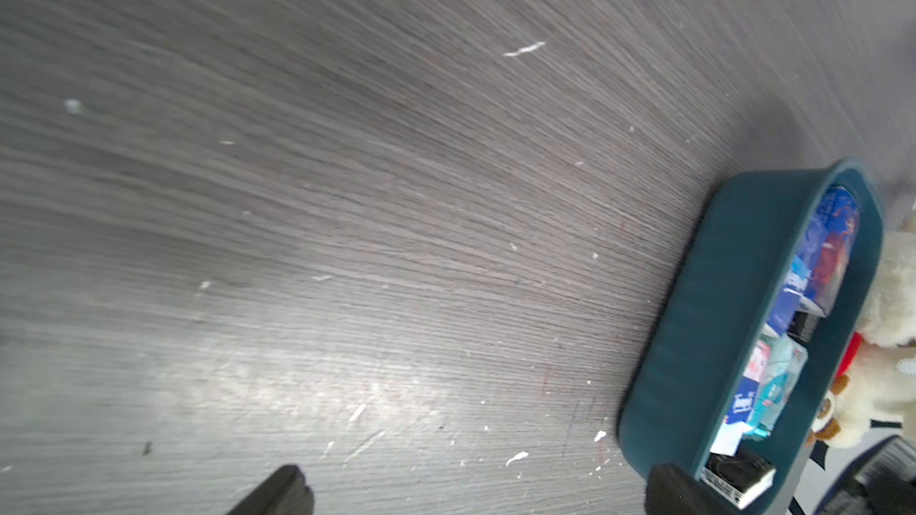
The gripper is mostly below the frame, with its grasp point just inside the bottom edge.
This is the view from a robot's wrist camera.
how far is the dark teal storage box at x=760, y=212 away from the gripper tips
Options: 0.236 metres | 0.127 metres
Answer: 0.236 metres
